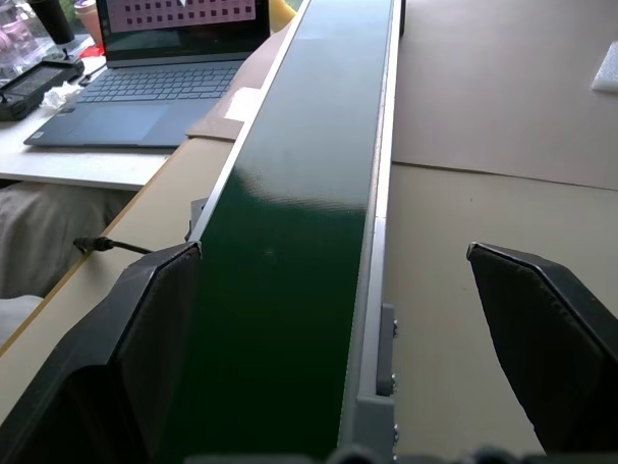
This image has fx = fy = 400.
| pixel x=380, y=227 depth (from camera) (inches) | 7.1 |
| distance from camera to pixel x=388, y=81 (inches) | 10.6 |
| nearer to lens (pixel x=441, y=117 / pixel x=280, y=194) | pixel x=280, y=194 |
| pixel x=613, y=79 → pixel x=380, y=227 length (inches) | 12.5 |
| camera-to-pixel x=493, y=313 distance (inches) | 3.7 |
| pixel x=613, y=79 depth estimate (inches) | 13.8 |
